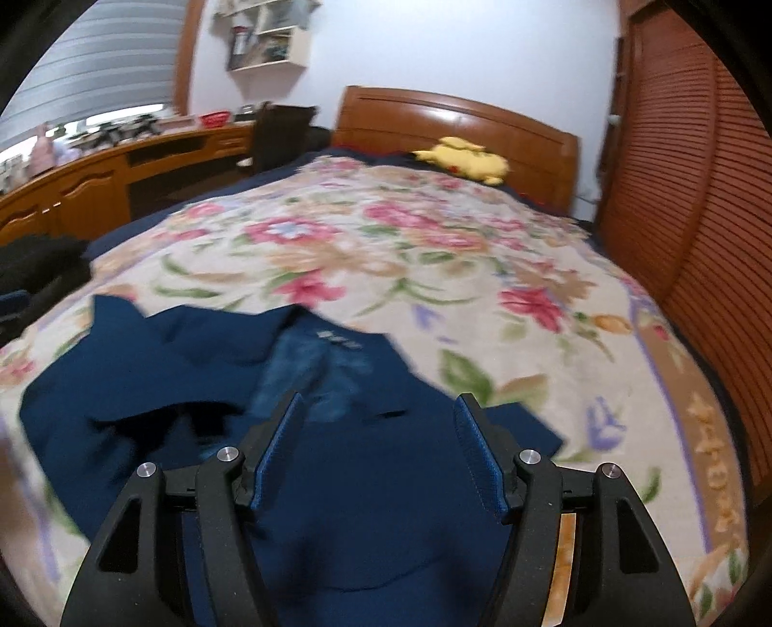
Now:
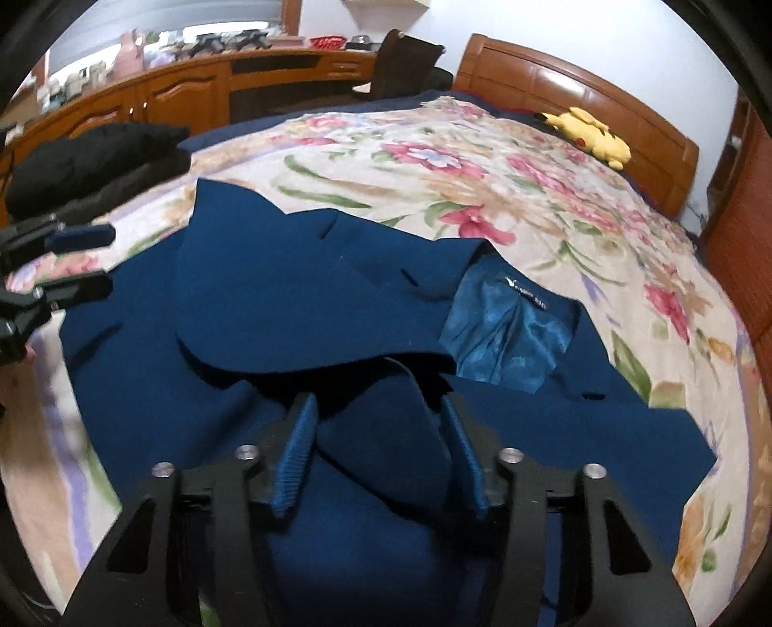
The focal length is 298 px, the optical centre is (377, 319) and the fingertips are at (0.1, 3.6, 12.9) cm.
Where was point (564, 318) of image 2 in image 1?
[375, 352]
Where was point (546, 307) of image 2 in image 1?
[358, 347]
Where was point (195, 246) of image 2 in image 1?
[89, 353]
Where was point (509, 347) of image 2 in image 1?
[316, 388]
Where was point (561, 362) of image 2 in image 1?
[366, 391]
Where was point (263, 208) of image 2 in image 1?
[128, 318]
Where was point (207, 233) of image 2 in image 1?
[95, 343]
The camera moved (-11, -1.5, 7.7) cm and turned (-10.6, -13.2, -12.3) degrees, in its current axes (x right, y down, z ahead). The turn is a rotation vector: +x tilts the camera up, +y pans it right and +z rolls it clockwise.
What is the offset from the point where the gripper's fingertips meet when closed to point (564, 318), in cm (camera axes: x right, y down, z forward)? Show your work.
Match in image 1: (375, 352)
Lens distortion: too large to triangulate
Depth by eye ≈ 24.9 cm
Right of the camera ≈ 18.2 cm
Down from the camera ≈ -0.1 cm
From the fingertips = (right, down, depth) - fingertips = (18.2, -0.1, 24.9) - (0.1, 3.6, 12.9) = (18.1, -3.7, 12.0) cm
Between the fingers? no
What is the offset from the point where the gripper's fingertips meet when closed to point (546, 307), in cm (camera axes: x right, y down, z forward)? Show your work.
Match in image 1: (358, 347)
Lens distortion: too large to triangulate
Depth by eye ≈ 25.8 cm
Right of the camera ≈ 16.6 cm
Down from the camera ≈ -1.2 cm
From the fingertips = (right, down, depth) - fingertips = (16.6, -1.2, 25.8) - (0.1, 3.6, 12.9) = (16.5, -4.8, 12.9) cm
Between the fingers? no
